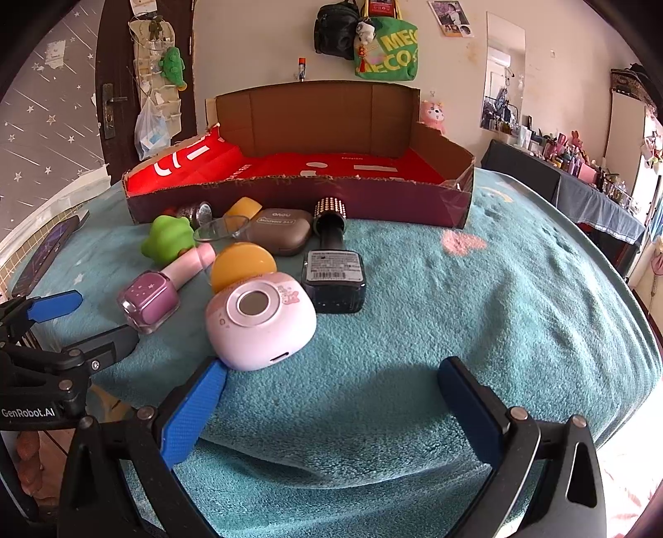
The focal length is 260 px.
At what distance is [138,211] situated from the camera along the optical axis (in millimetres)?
214

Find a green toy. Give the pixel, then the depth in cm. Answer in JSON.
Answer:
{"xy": [168, 240], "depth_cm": 15.3}

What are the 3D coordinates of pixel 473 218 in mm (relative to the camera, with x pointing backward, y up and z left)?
(-235, 74, -151)

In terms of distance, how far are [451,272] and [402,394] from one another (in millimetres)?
100

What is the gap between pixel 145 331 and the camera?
0.12m

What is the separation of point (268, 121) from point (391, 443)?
472 mm

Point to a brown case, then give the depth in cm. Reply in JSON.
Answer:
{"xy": [282, 232], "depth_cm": 17.0}

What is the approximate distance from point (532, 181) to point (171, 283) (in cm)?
133.7

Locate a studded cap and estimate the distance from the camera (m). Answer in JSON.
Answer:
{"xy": [330, 214], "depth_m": 0.185}

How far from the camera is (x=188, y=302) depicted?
13.8 centimetres

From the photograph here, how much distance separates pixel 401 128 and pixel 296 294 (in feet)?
1.28

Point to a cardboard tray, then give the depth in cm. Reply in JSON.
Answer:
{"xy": [290, 199], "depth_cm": 20.2}

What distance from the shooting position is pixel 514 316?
0.13m

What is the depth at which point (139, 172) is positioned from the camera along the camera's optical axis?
0.21 metres

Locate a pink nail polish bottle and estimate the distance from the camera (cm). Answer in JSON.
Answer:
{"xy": [151, 300], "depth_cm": 11.8}

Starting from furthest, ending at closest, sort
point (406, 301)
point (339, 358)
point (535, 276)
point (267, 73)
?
point (267, 73)
point (535, 276)
point (406, 301)
point (339, 358)

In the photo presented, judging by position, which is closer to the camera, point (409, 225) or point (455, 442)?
point (455, 442)

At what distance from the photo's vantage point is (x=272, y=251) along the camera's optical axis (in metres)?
0.17

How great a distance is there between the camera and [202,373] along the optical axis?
8.8 centimetres

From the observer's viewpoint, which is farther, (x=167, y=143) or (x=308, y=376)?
(x=167, y=143)

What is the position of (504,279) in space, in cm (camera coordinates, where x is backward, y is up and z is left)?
(-15.6, 0.6, -12.6)

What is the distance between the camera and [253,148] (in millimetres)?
400
